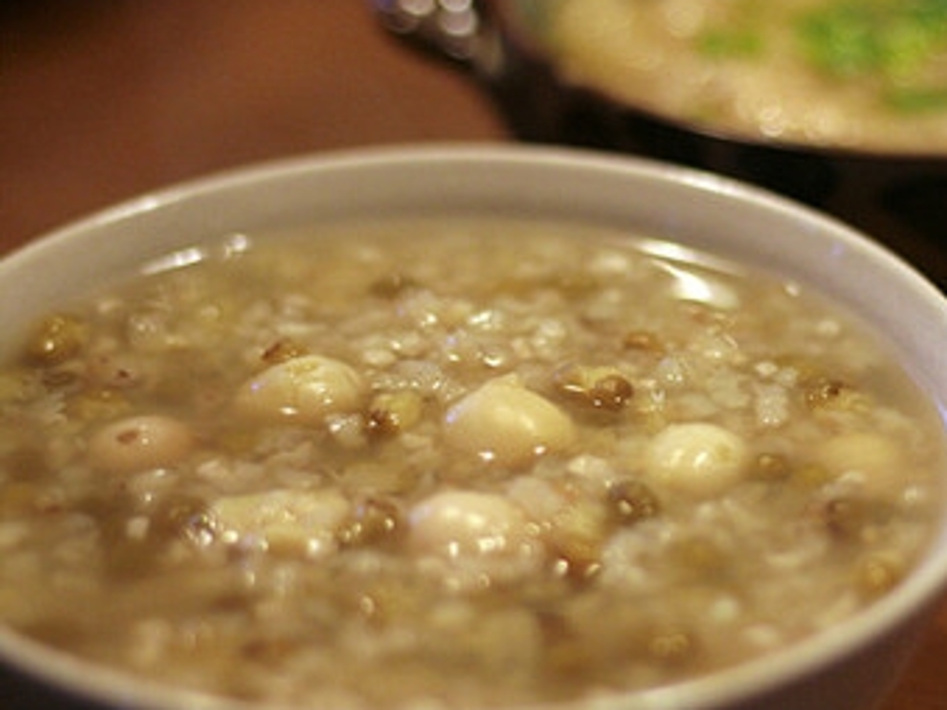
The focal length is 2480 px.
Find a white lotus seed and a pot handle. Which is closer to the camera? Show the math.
White lotus seed: at (283, 521), depth ≈ 30.0 cm
Pot handle: at (442, 12), depth ≈ 41.0 cm
Depths: 30.0 < 41.0
Answer: white lotus seed
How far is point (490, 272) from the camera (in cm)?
35.2
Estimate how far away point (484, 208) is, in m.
0.359
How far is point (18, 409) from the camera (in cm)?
32.0
